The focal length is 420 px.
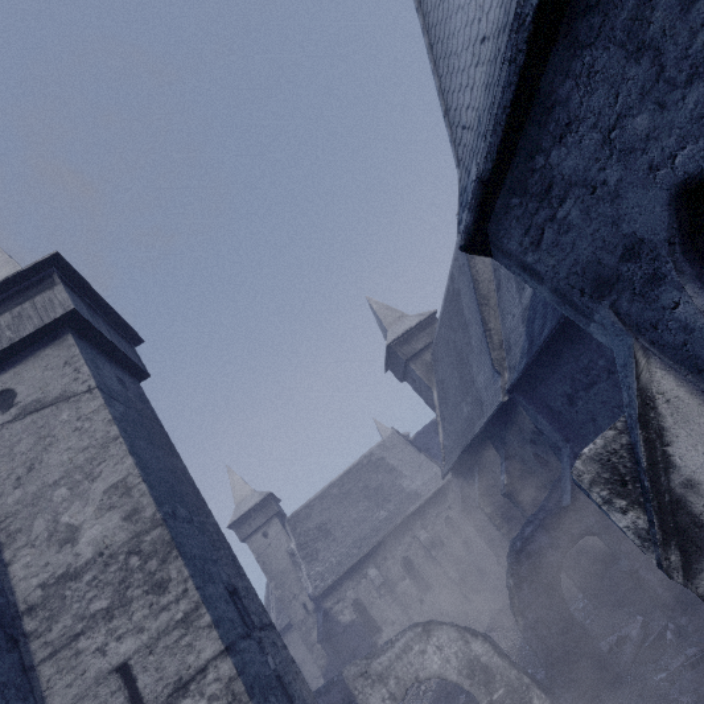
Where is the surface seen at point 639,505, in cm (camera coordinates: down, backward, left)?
(108, -325, -204)

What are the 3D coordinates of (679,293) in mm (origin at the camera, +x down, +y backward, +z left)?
(-384, -2832, -2077)

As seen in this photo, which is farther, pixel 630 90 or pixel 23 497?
pixel 23 497

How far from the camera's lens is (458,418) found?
840 inches

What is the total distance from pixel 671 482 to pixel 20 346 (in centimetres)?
1095

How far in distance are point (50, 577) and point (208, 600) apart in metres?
2.68

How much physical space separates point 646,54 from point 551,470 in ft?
51.3

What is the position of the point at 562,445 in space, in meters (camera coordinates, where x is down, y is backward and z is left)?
(2.80, -13.58, -6.34)

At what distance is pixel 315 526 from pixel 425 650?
22.7m

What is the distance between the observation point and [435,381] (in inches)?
1095

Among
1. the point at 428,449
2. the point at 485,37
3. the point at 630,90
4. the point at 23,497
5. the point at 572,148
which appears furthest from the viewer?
the point at 428,449

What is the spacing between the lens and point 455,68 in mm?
3888

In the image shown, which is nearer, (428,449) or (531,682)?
(531,682)

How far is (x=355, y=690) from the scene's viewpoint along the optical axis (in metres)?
13.5

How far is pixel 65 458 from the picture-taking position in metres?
7.80

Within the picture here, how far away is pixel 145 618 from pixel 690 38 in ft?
28.8

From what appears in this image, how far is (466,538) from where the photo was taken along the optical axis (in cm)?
3221

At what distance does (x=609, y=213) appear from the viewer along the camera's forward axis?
2853 mm

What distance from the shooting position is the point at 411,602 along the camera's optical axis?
30325 millimetres

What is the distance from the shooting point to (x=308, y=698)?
860 centimetres

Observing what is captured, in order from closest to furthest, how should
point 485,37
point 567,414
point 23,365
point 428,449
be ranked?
point 485,37
point 23,365
point 567,414
point 428,449

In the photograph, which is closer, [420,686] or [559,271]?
[559,271]

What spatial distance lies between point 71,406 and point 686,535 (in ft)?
31.0
